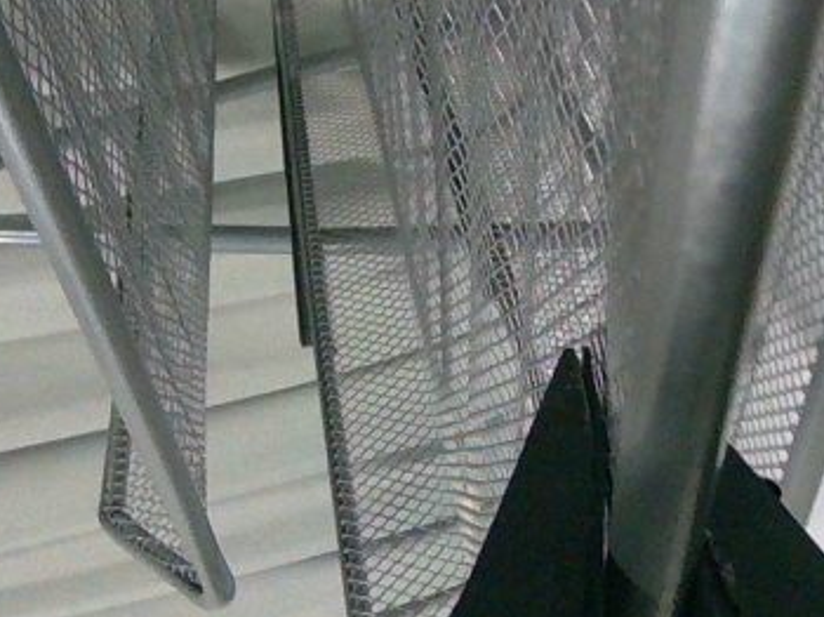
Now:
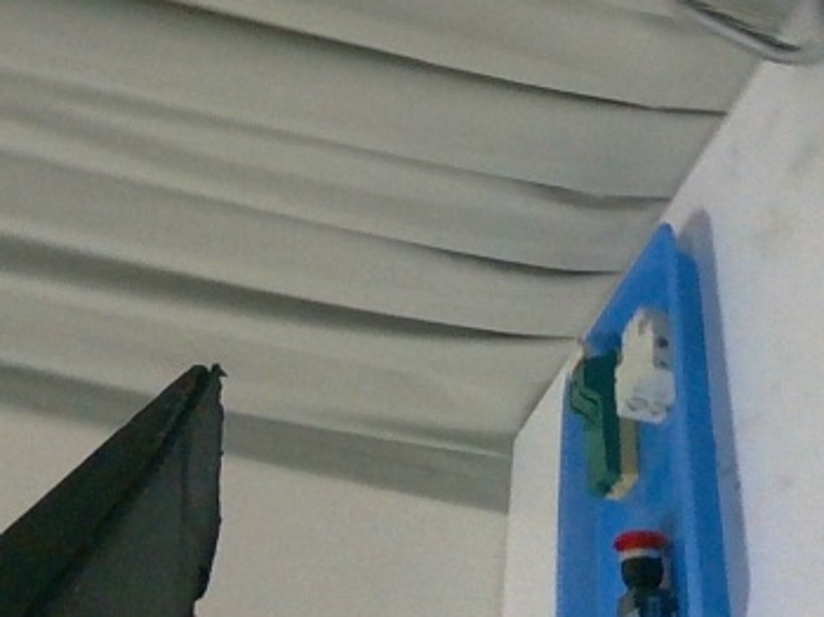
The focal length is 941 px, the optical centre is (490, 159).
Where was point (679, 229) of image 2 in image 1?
hidden
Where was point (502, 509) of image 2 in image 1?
out of view
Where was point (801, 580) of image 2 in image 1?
out of view
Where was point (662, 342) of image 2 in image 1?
hidden
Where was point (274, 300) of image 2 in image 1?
out of view
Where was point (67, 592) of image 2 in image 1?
on the gripper
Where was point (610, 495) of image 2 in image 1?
out of view
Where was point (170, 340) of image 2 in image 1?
out of view
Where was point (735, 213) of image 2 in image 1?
hidden
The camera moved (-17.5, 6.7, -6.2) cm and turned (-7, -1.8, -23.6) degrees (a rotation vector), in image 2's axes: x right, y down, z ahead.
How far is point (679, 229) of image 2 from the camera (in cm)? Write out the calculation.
Same point in image 1: hidden, so can't triangulate
Depth ≈ 78.0 cm
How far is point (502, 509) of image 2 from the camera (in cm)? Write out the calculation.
Same point in image 1: out of view, so can't triangulate
Depth ≈ 111.7 cm
